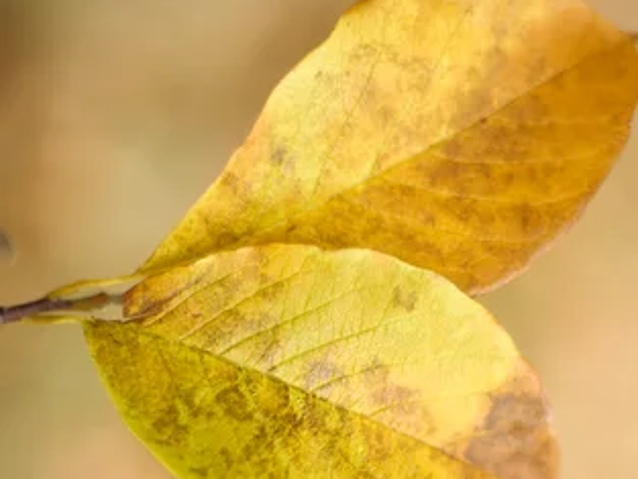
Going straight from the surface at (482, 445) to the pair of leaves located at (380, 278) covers 2.3 centimeters.
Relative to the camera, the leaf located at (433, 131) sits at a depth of 18.0 centimeters.
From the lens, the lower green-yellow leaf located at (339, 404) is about 17.5 centimeters away.
